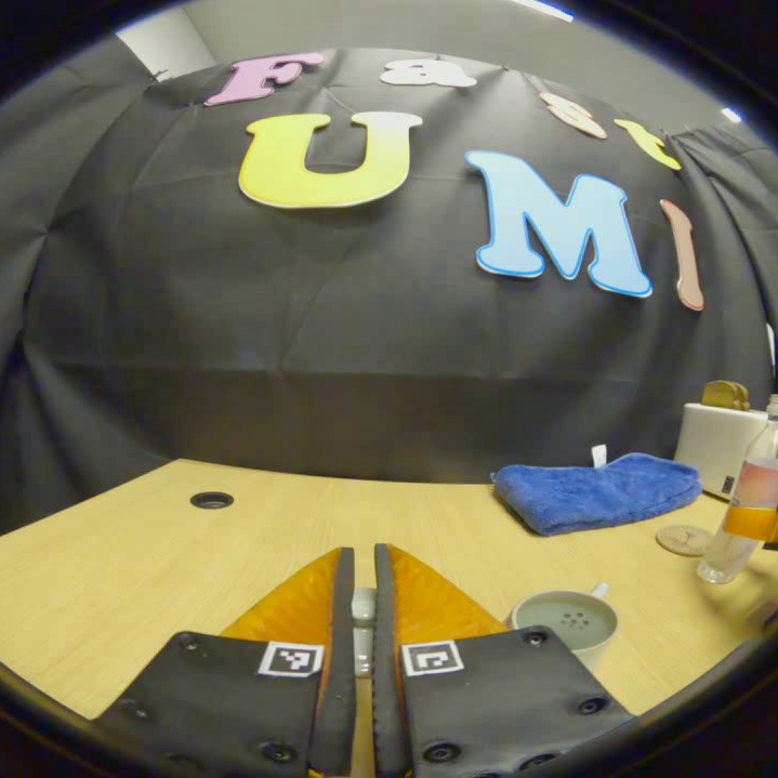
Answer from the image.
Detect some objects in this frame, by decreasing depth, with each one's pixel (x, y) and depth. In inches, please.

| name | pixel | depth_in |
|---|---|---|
| yellow letter | [273, 172] | 18.9 |
| blue letter | [593, 208] | 18.3 |
| blue towel | [633, 487] | 15.5 |

